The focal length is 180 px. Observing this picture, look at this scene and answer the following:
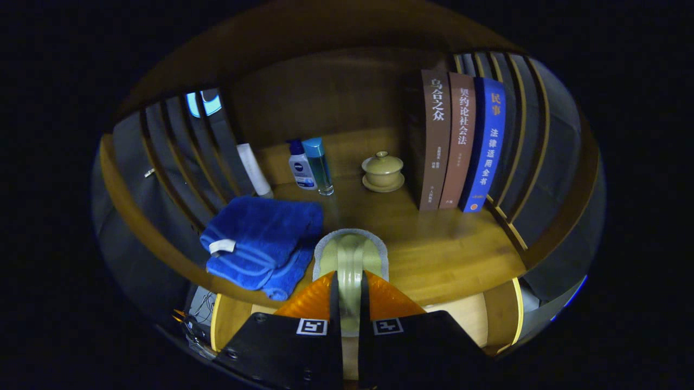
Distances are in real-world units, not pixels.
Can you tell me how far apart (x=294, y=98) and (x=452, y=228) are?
0.416 metres

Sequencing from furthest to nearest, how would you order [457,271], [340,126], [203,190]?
[340,126] → [203,190] → [457,271]

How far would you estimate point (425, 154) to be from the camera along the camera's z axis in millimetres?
226

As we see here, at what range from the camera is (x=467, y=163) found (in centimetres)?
22.3

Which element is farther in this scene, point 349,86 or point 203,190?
point 349,86

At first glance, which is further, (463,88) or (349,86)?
(349,86)

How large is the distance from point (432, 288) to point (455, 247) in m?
0.083

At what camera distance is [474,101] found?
15.3cm

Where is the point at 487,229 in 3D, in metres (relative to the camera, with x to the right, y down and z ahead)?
(0.233, 0.053, 0.234)

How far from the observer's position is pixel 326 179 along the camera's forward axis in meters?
0.355

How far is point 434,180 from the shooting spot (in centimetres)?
25.4

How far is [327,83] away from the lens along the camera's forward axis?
0.278 metres

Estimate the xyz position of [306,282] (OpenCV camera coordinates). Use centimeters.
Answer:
(-6.3, 12.8, 21.8)

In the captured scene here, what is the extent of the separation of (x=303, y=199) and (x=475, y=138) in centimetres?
35.3

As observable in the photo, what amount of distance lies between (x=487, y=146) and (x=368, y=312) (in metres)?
0.262

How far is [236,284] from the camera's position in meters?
0.210

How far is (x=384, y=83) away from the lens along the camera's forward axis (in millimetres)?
274

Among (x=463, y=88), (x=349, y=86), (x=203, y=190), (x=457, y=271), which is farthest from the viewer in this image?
(x=349, y=86)

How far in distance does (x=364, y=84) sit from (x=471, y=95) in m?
0.216

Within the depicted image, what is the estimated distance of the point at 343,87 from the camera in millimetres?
285

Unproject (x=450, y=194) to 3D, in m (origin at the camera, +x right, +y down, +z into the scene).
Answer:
(0.171, -0.015, 0.272)

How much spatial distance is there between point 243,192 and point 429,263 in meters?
0.412

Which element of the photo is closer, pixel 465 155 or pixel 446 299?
pixel 446 299
